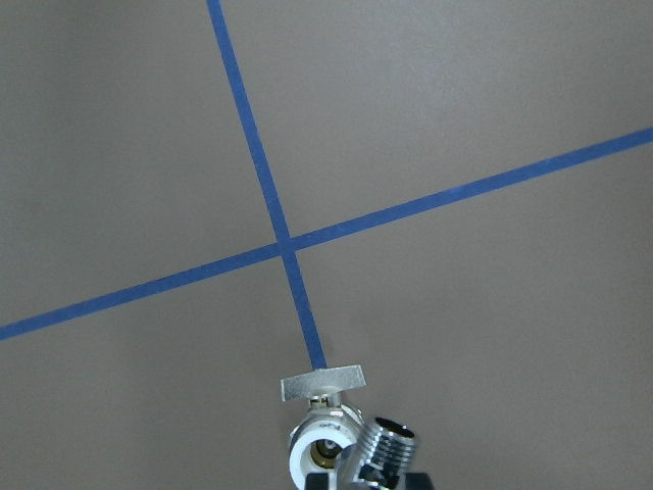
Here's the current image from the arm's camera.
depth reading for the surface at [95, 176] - 36.1cm
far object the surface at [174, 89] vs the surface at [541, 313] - the surface at [174, 89]
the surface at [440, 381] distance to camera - 31.6cm
